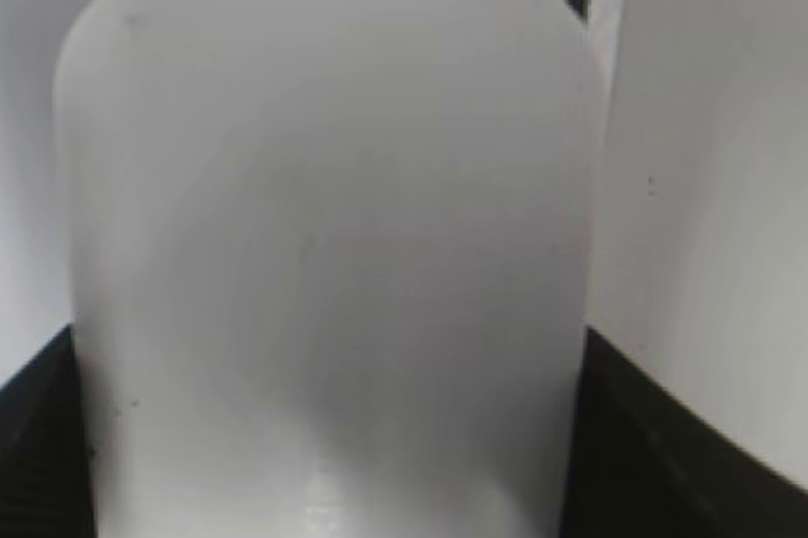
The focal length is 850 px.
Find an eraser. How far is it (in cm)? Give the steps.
Position in the image: (330, 262)
Endpoints: (77, 303), (583, 303)
Size in the image = 583 − 77 = 506 px
Physical size ≈ 5.9 cm
Depth = focal length × physical size / size in the image = 850 × 5.9 / 506 = 9.9 cm
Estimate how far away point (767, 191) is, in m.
0.137
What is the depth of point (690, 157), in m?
0.135
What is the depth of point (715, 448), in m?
0.087
